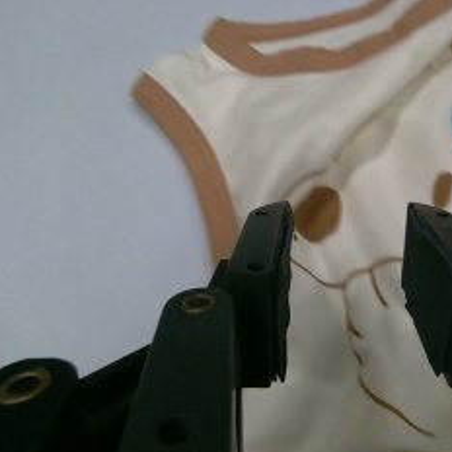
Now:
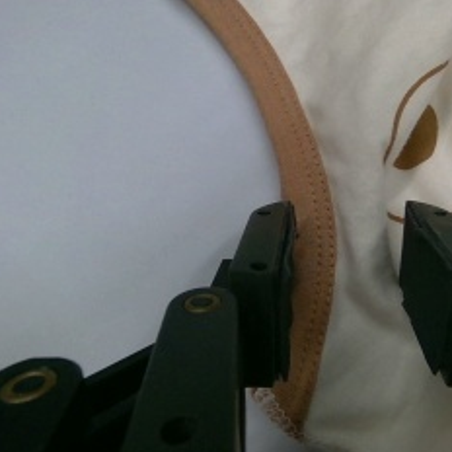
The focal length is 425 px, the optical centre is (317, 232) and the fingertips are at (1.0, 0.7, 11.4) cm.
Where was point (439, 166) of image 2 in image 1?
[341, 238]
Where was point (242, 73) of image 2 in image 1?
[189, 171]
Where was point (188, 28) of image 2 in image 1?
[150, 136]
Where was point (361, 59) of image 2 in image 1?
[269, 157]
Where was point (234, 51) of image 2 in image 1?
[185, 154]
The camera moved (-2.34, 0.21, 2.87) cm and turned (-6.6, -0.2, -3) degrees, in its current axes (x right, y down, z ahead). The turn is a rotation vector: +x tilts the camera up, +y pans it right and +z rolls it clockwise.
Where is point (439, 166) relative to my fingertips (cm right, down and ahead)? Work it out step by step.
Same point in image 1: (341, 238)
Lens distortion: small
Corrected for the turn = (341, 238) rotated by (6.6, 0.2, 3) degrees = (344, 190)
Disparity in x = 344 − 439 = -95 px
Pixels from centre = 344 − 317 = 27 px
Depth = (focal length × move right − pixels from centre × move ahead) ÷ disparity = (425 × (-2.34) − 27 × 2.87) ÷ (-95) = (-994.5 − 77.49) ÷ (-95) = -1071.99 ÷ (-95) = 11.3 cm
Right of the camera = (x − centre x) × depth ÷ focal length = (439 − 317) × 11.3 ÷ 425 = 3.2 cm
Down from the camera = (y − centre y) × depth ÷ focal length = (166 − 232) × 11.3 ÷ 425 = -1.8 cm
From the fingertips = (right, down, depth) − fingertips = (3.2, -1.8, 11.3) − (1.0, 0.7, 11.4) = (2.2, -2.5, -0.1) cm
Would closing now pinch that exact spot? no
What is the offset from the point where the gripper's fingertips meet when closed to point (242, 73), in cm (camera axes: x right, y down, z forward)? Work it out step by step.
Same point in image 1: (189, 171)
Lens distortion: small
Corrected for the turn = (189, 171) rotated by (6.6, 0.2, 3) degrees = (192, 113)
Disparity in x = 192 − 242 = -50 px
Pixels from centre = 192 − 317 = -125 px
Depth = (focal length × move right − pixels from centre × move ahead) ÷ disparity = (425 × (-2.34) − (-125) × 2.87) ÷ (-50) = (-994.5 − (-358.75)) ÷ (-50) = -635.75 ÷ (-50) = 12.7 cm
Right of the camera = (x − centre x) × depth ÷ focal length = (242 − 317) × 12.7 ÷ 425 = -2.2 cm
Down from the camera = (y − centre y) × depth ÷ focal length = (73 − 232) × 12.7 ÷ 425 = -4.8 cm
From the fingertips = (right, down, depth) − fingertips = (-2.2, -4.8, 12.7) − (1.0, 0.7, 11.4) = (-3.2, -5.5, 1.3) cm
Would closing now pinch that exact spot? no
